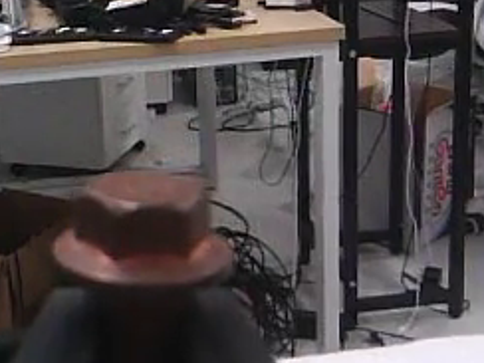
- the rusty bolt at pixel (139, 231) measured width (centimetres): 1.7
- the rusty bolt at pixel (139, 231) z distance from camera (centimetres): 10.7
